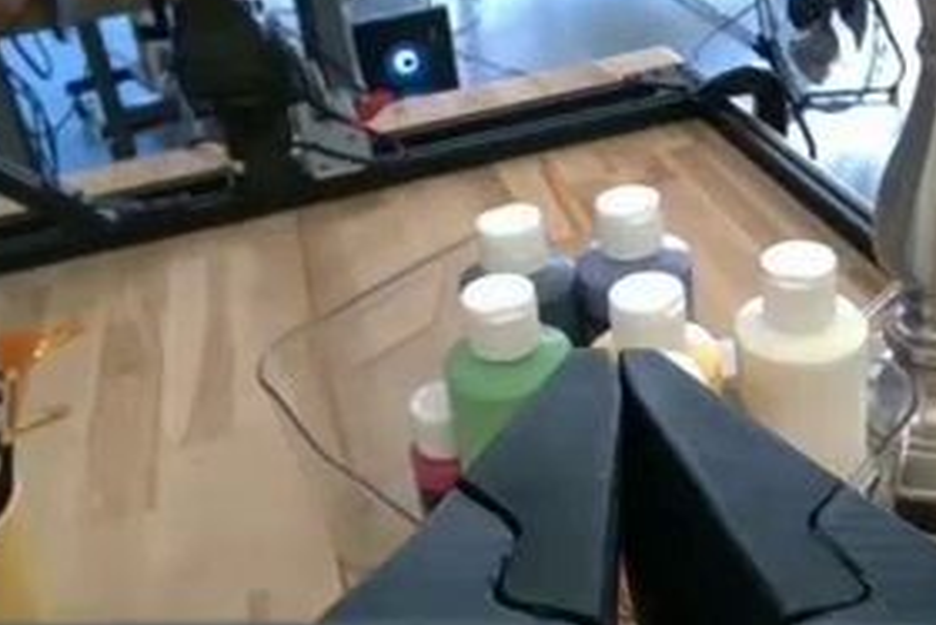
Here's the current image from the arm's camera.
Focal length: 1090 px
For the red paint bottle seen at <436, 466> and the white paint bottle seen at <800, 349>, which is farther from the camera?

the red paint bottle

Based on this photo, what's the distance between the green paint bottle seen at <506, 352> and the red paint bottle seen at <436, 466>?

around 85 mm

